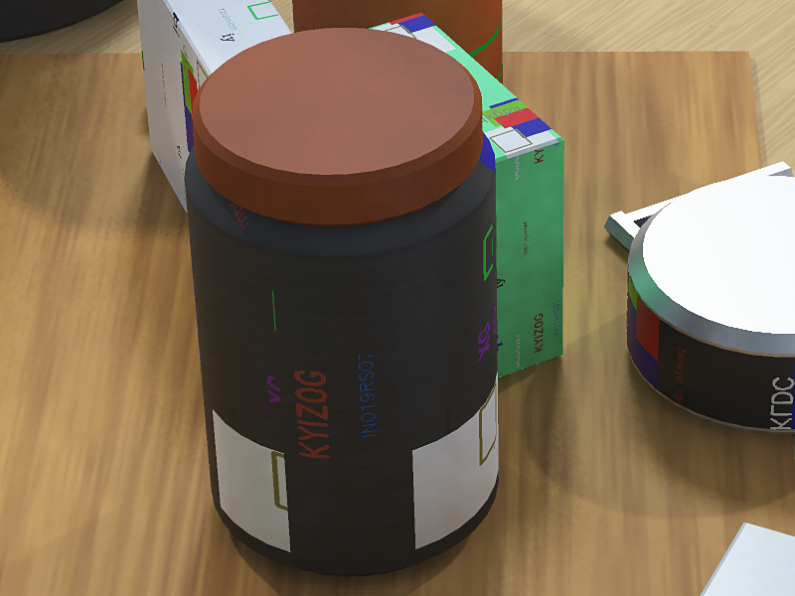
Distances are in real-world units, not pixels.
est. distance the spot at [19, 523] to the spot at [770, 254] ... 22.2 centimetres.
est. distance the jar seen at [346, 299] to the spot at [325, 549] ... 8.1 centimetres.
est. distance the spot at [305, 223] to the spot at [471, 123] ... 4.8 centimetres.
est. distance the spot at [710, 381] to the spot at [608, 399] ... 3.5 centimetres.
